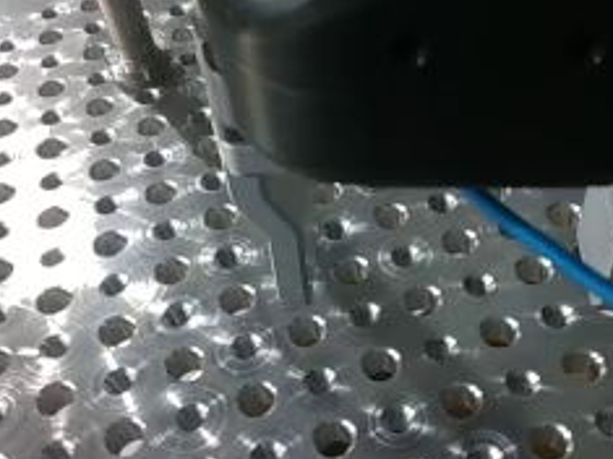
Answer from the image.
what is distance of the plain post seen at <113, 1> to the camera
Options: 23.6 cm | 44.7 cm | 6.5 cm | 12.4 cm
23.6 cm
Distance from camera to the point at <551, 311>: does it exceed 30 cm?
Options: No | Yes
No
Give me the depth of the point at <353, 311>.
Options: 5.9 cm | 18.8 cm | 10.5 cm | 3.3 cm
18.8 cm
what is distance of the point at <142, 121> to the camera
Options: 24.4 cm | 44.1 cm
24.4 cm
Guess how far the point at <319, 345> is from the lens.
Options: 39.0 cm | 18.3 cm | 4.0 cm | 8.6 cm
18.3 cm
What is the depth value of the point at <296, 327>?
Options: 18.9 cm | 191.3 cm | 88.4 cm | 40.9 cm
18.9 cm
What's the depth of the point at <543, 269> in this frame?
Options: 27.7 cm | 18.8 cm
18.8 cm
